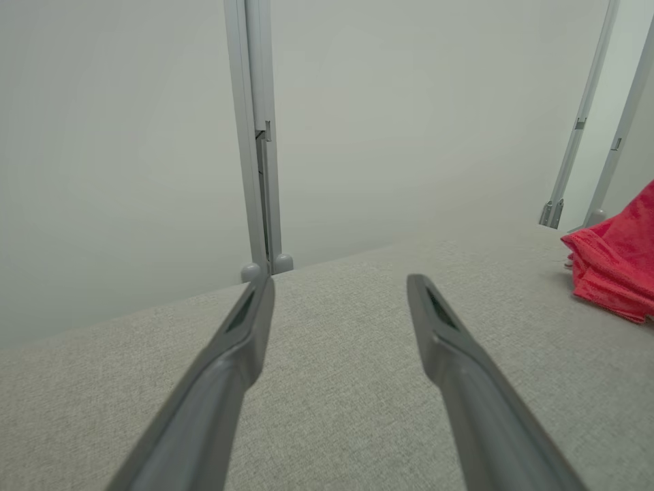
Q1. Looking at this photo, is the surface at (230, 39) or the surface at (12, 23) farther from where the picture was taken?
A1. The surface at (230, 39).

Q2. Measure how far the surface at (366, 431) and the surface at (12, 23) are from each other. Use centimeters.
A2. 60.0 cm.

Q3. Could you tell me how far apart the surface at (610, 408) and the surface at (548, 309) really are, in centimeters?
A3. 12.5 cm.

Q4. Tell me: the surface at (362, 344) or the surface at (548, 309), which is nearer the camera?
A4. The surface at (362, 344).

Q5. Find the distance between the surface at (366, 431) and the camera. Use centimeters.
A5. 19.7 cm.

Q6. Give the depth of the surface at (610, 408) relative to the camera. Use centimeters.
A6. 21.3 cm.

